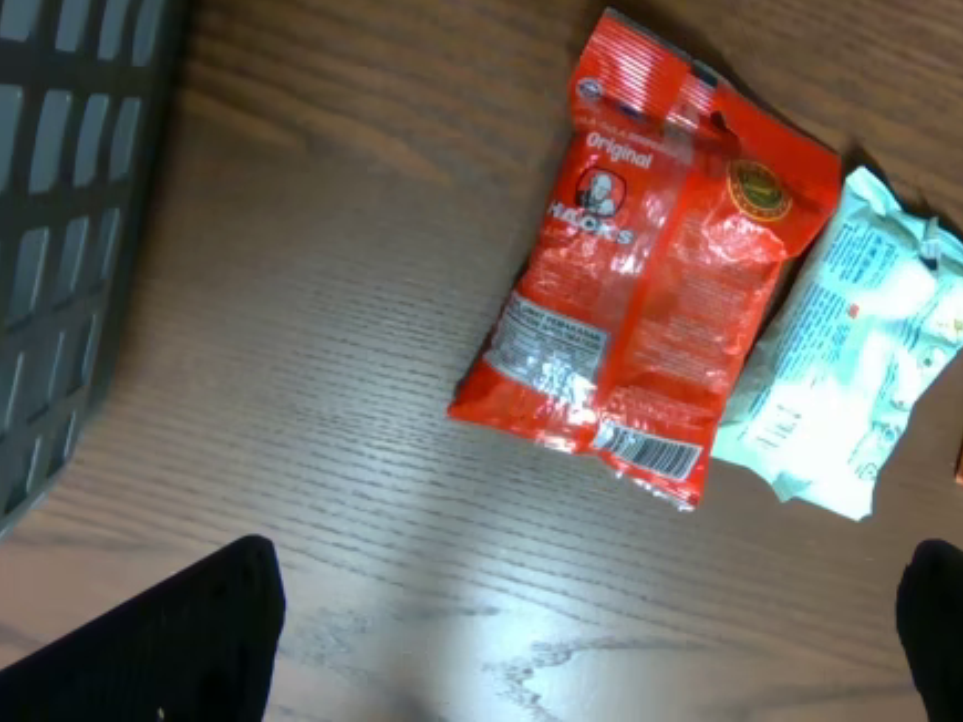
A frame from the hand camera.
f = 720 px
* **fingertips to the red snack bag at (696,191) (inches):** 7.4
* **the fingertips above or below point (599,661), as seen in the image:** above
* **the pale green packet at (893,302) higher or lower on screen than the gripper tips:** higher
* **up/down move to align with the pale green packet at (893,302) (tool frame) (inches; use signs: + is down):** +1.8
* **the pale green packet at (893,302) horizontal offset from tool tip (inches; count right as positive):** +4.8
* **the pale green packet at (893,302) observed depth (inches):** 11.2
